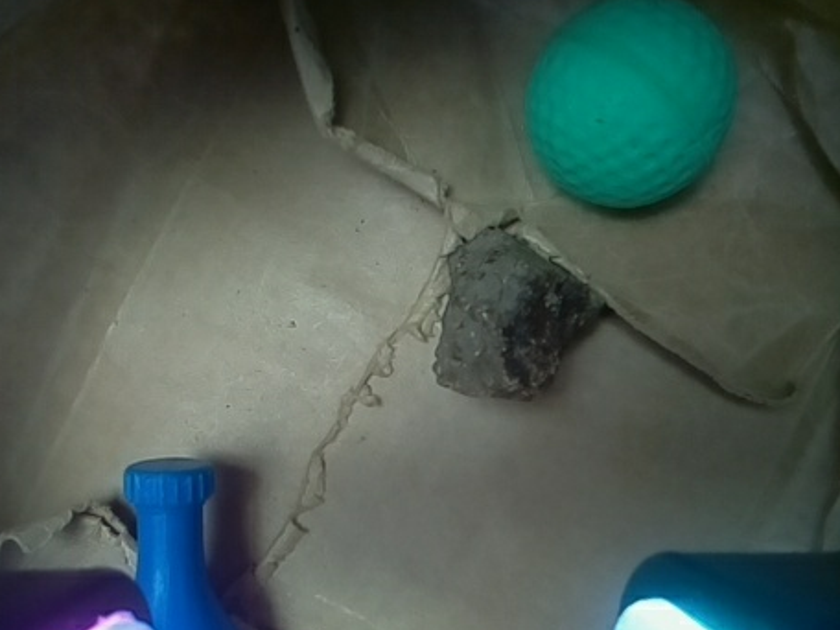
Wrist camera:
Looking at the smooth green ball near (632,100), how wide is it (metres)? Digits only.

0.038

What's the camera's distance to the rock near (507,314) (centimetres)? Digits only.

10.7

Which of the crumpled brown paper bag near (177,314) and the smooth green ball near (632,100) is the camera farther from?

crumpled brown paper bag

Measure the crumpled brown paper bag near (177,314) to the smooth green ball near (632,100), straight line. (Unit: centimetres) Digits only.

10.7

